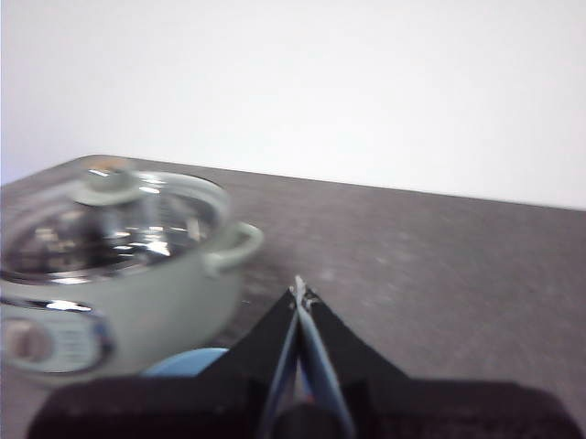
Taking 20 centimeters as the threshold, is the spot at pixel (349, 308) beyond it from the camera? Yes.
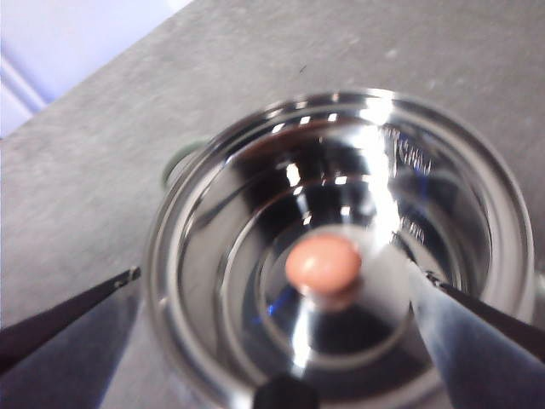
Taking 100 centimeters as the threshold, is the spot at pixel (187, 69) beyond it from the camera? No.
